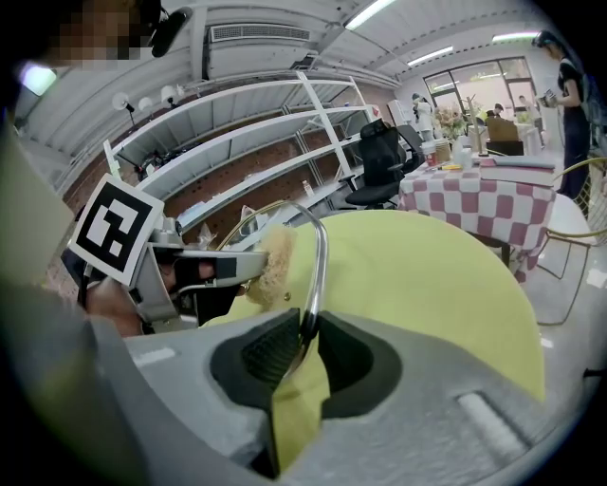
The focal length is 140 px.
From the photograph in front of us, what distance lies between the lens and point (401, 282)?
6.02 inches

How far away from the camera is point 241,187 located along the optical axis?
105.4 centimetres

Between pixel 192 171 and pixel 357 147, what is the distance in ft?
8.32

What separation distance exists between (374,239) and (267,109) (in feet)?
7.17

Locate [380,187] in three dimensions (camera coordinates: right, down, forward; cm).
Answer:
(74.1, -48.6, 131.9)

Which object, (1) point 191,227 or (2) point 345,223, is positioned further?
(1) point 191,227

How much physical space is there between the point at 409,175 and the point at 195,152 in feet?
4.61

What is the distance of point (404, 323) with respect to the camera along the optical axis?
11.4 centimetres

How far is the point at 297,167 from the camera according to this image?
1.94 m

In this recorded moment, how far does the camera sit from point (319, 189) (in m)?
1.77

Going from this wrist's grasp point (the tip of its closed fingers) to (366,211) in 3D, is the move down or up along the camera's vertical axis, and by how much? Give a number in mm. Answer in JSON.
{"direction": "up", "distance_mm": 114}

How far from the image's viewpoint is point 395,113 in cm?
304.8

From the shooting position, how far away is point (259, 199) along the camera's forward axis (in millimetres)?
1751

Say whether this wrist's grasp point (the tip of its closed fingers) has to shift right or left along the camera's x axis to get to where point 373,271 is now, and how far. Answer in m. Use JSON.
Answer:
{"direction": "right", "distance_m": 0.100}

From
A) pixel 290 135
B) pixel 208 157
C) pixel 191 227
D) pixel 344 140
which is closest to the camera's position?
pixel 208 157

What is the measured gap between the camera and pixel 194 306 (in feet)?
0.41

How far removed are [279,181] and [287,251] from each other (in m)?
1.88

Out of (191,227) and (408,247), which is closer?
(408,247)

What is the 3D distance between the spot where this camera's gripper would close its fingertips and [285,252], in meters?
0.07

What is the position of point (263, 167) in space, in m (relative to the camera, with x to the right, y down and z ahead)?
(-0.575, -0.882, 1.713)

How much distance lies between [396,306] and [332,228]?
0.24 meters

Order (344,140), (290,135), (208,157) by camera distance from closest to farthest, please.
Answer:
1. (208,157)
2. (344,140)
3. (290,135)

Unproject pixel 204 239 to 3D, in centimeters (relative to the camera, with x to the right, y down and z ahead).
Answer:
(-85.0, 3.5, 103.1)

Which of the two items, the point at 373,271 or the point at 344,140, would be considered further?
the point at 344,140

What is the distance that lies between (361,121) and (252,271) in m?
2.76

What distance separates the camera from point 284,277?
6.35 inches

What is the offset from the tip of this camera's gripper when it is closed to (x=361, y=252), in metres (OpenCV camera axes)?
(0.099, -0.023, 0.126)
